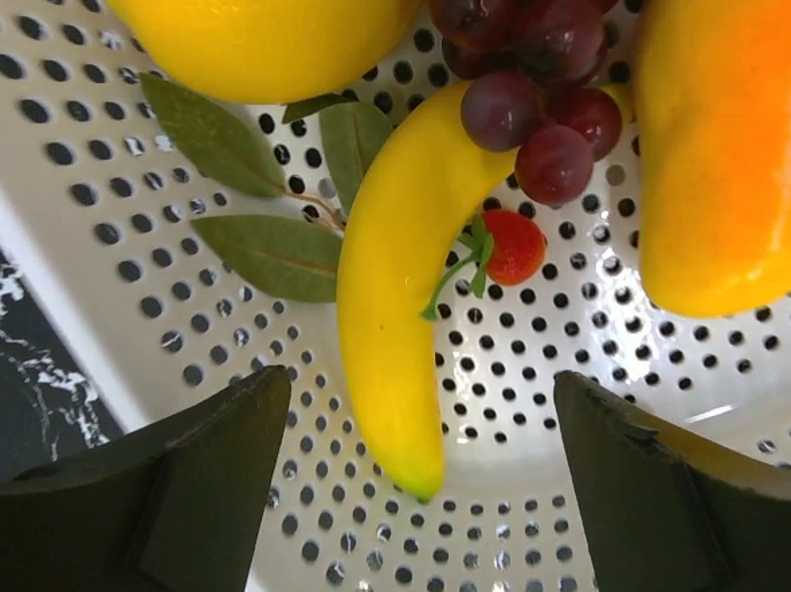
From the gripper's fingertips, which is farther away: the basket at column 100, row 198 or the banana?
a. the banana b. the basket
b. the basket
As the image shows it, is the banana left or right of the orange-yellow fruit at column 744, row 86?
a. left b. right
a. left
Looking at the picture, is the banana down or up from the orange-yellow fruit at column 744, row 86? Just say which.
a. down b. up
a. down
